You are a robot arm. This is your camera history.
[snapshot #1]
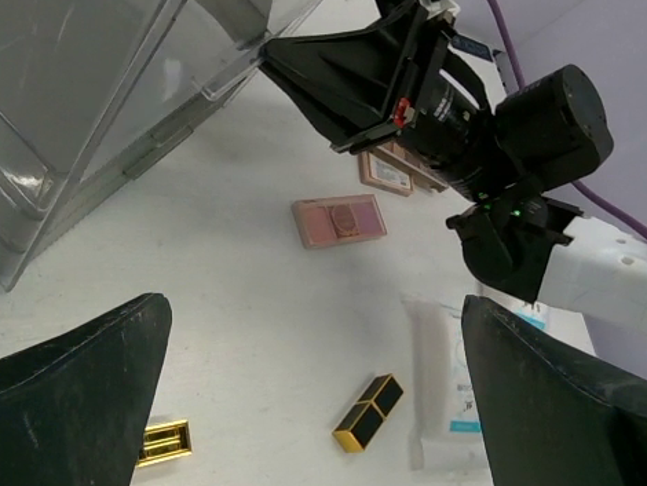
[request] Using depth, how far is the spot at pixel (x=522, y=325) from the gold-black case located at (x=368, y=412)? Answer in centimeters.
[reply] 36.2
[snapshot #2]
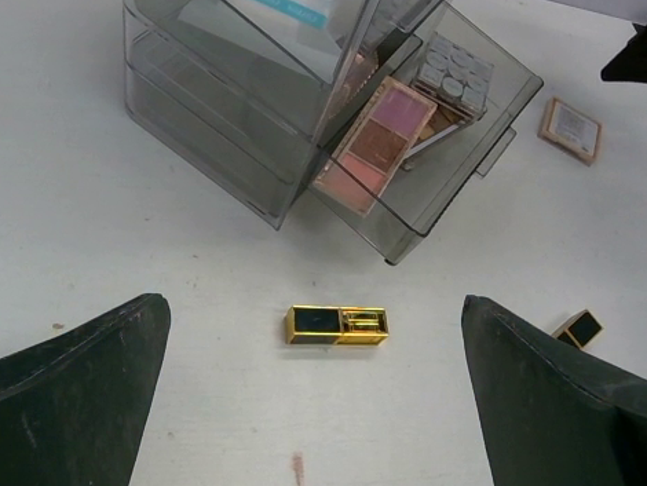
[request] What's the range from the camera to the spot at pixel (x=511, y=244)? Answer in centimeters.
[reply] 51.6
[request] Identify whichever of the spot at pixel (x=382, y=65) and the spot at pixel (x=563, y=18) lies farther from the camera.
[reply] spot at pixel (x=563, y=18)
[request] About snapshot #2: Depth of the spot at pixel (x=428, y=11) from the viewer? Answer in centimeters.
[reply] 39.0
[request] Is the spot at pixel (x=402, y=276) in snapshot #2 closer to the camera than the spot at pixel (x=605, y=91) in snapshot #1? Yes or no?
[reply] yes
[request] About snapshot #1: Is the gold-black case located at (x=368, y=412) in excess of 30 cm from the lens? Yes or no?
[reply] yes
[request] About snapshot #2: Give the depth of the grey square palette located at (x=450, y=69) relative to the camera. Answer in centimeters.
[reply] 46.5
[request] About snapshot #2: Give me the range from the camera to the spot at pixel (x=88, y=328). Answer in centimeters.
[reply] 11.5
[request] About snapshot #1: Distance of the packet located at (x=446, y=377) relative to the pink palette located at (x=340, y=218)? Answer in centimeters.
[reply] 18.5
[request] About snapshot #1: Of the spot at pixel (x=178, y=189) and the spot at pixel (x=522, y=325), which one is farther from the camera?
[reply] spot at pixel (x=178, y=189)
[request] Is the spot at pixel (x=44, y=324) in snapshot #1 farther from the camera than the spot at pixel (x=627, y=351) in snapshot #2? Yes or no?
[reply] no
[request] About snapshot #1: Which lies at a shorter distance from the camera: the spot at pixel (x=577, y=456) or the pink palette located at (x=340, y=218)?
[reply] spot at pixel (x=577, y=456)
